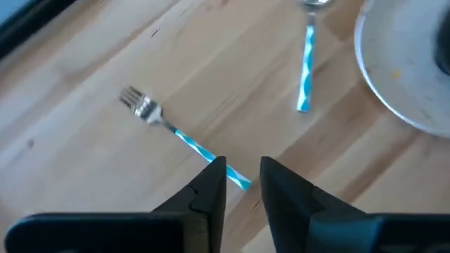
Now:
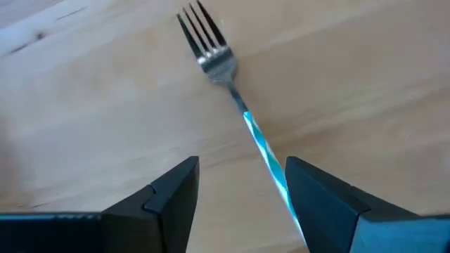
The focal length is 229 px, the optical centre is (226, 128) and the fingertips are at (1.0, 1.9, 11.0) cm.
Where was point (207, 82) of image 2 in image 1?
[149, 126]
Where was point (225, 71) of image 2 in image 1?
[155, 113]
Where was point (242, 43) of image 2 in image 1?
[159, 95]
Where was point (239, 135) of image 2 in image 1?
[178, 146]
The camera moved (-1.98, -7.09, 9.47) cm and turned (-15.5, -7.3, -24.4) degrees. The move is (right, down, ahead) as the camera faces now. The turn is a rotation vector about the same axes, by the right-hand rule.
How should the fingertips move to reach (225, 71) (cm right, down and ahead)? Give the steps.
Same point in image 1: (155, 113)
Lens distortion: small
With the camera's turn undone = (155, 113) rotated by (15.5, 7.3, 24.4) degrees = (208, 27)
Shift in y = 27 - 71 = -44 px
Pixels from centre = 27 - 128 = -101 px
Depth = (focal length * move down - pixels from centre * move ahead) / shift = (229 * (-7.09) - (-101) * 9.47) / (-44) = (-1623.61 - (-956.47)) / (-44) = -667.14 / (-44) = 15.2 cm
Right of the camera = (x - centre x) * depth / focal length = (225 - 226) * 15.2 / 229 = -0.1 cm
Down from the camera = (y - centre y) * depth / focal length = (71 - 128) * 15.2 / 229 = -3.8 cm
Offset = (right, down, depth) - fingertips = (-0.1, -3.8, 15.2) - (1.0, 1.9, 11.0) = (-1.1, -5.7, 4.2) cm
Between the fingers? no
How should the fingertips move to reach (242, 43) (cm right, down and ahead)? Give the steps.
Same point in image 1: (159, 95)
Lens distortion: small
With the camera's turn undone = (159, 95) rotated by (15.5, 7.3, 24.4) degrees = (219, 10)
Shift in y = 10 - 43 = -33 px
Pixels from centre = 10 - 128 = -118 px
Depth = (focal length * move down - pixels from centre * move ahead) / shift = (229 * (-7.09) - (-118) * 9.47) / (-33) = (-1623.61 - (-1117.46)) / (-33) = -506.15 / (-33) = 15.3 cm
Right of the camera = (x - centre x) * depth / focal length = (242 - 226) * 15.3 / 229 = 1.1 cm
Down from the camera = (y - centre y) * depth / focal length = (43 - 128) * 15.3 / 229 = -5.7 cm
Offset = (right, down, depth) - fingertips = (1.1, -5.7, 15.3) - (1.0, 1.9, 11.0) = (0.1, -7.6, 4.3) cm
Between the fingers? no
